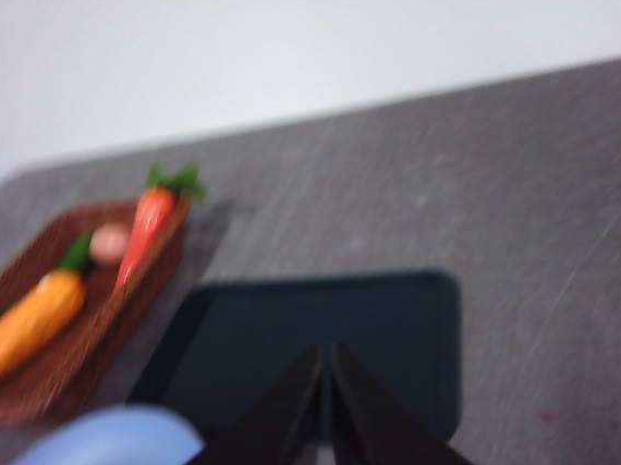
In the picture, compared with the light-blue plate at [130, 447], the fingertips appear higher.
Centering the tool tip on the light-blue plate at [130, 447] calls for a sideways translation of 147mm left.
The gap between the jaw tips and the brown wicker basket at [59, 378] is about 345mm.
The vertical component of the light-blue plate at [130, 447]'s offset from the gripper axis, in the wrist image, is 210mm down.
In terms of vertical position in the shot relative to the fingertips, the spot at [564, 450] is further down.
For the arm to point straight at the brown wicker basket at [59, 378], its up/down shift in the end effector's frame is 170mm down.
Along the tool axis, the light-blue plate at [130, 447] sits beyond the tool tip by 187mm.
